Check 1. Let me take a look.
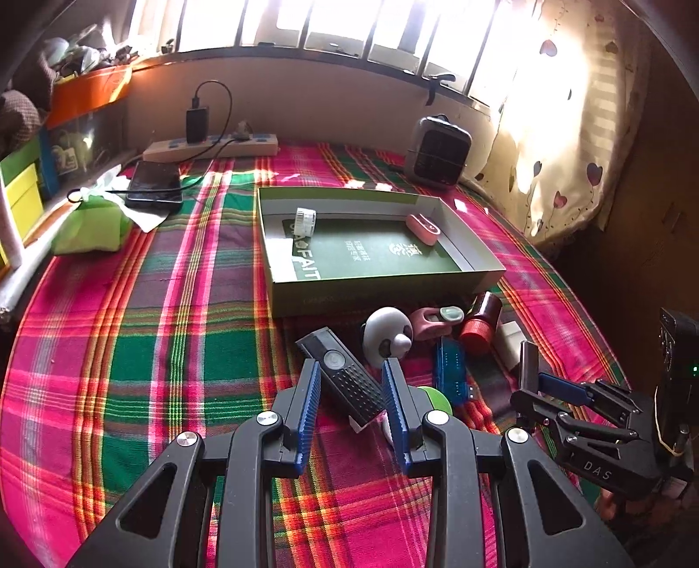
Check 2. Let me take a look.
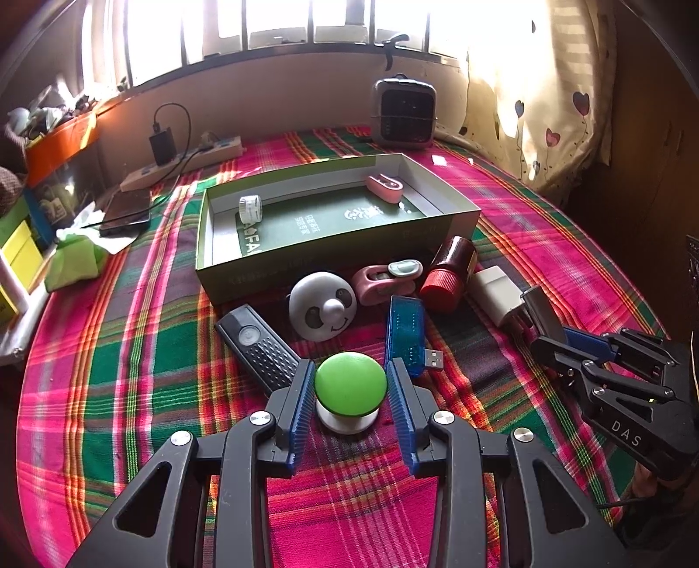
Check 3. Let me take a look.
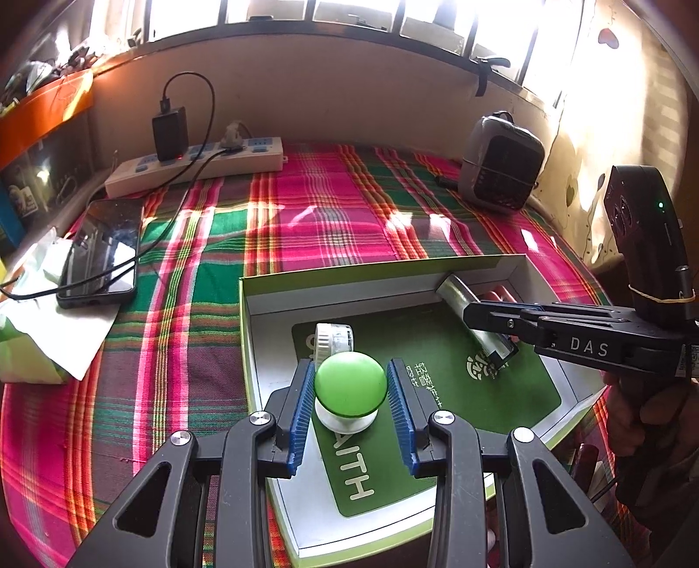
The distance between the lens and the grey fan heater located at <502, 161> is 11.0 inches.
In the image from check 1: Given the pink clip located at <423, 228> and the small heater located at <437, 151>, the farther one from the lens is the small heater.
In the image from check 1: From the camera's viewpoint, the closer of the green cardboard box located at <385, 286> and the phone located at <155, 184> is the green cardboard box.
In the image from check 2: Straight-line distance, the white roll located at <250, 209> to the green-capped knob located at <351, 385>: 7.8 inches.
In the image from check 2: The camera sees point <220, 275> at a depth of 6.5 inches.
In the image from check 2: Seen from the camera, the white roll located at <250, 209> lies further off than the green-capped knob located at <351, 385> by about 4.8 inches.
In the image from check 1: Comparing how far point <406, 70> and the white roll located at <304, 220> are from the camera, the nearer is the white roll located at <304, 220>.
